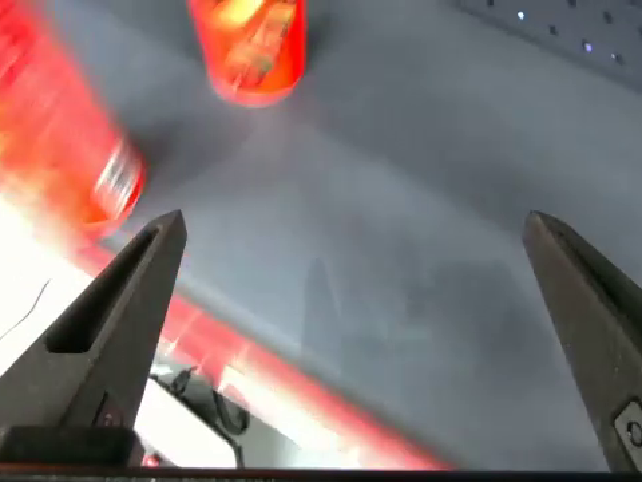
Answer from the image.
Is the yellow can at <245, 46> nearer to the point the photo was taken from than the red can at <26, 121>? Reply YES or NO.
NO

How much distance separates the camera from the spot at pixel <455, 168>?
Somewhere near 0.294 metres.

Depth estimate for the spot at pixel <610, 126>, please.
The spot at pixel <610, 126> sits about 0.317 metres away.

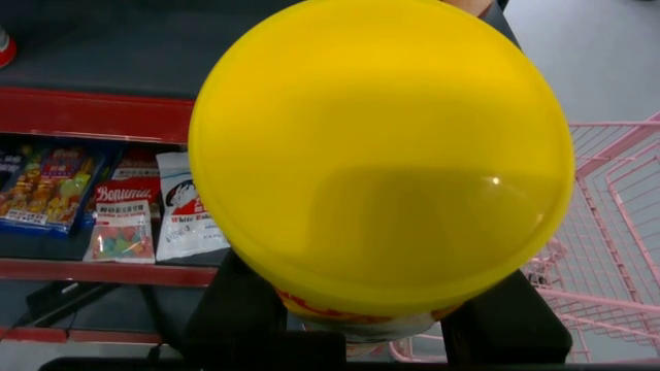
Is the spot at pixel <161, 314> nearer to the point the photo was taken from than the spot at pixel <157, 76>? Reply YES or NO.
NO

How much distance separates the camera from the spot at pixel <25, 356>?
Somewhere near 0.924 metres.

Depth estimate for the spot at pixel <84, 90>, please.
The spot at pixel <84, 90> sits about 0.291 metres away.

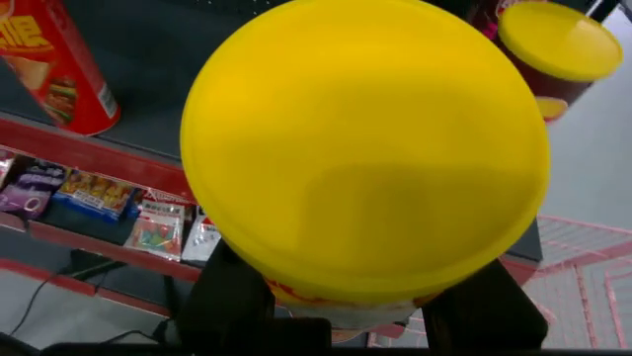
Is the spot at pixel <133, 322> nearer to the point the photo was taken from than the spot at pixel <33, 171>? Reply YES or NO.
NO

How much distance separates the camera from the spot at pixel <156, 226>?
Somewhere near 0.725 metres.

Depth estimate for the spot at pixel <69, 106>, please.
The spot at pixel <69, 106> sits about 0.324 metres away.

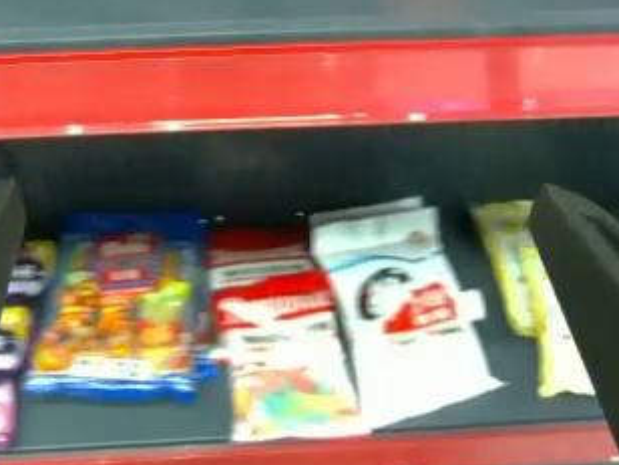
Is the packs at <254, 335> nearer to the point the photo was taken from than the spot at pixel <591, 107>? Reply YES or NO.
NO

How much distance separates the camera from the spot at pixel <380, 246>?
Somewhere near 0.732 metres.

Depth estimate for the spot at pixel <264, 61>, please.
The spot at pixel <264, 61> sits about 0.321 metres away.

